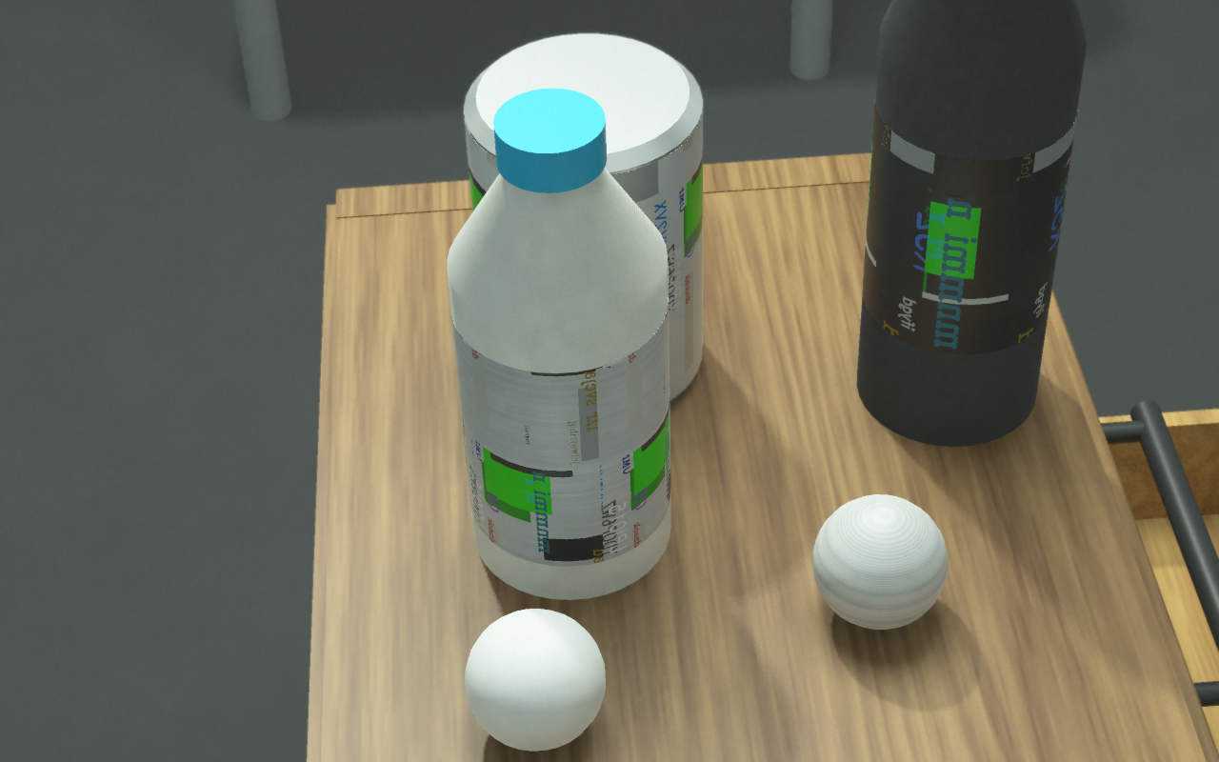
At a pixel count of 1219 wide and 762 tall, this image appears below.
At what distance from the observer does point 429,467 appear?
70.1 cm

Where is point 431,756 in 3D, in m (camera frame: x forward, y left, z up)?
(0.613, 0.051, -0.107)

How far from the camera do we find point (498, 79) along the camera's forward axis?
2.199ft

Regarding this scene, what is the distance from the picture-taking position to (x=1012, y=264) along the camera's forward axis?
0.65 meters

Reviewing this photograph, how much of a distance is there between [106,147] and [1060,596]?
98.3 cm

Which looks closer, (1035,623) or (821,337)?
(1035,623)

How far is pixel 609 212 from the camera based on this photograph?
0.58 metres

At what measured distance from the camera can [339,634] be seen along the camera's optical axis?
648 millimetres

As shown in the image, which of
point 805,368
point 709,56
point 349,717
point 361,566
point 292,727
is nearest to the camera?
point 349,717

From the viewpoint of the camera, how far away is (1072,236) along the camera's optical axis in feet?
4.51

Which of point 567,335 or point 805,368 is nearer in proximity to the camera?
point 567,335

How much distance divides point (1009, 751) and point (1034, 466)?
11.7 centimetres

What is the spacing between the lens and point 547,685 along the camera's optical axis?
588 mm

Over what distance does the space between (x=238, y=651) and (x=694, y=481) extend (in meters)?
0.51

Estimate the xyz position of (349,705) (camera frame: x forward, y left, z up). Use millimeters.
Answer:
(628, 76, -95)

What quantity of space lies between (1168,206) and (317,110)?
1.906ft

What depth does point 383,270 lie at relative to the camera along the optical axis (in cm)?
77.7
